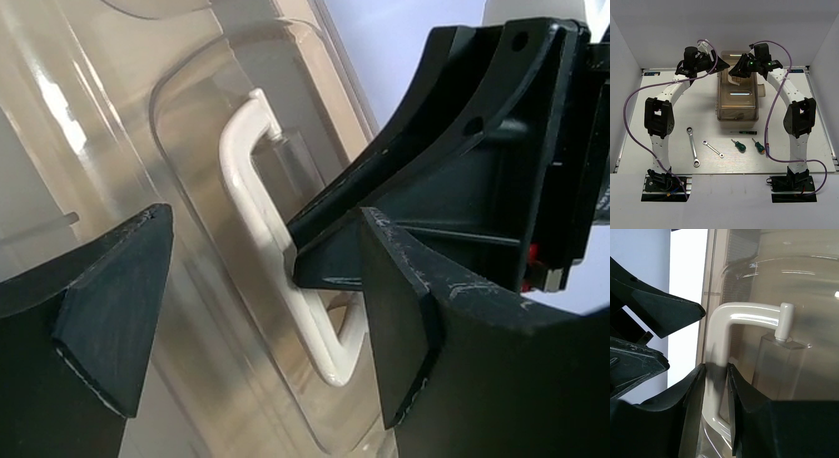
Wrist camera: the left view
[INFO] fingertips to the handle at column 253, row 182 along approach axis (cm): 3
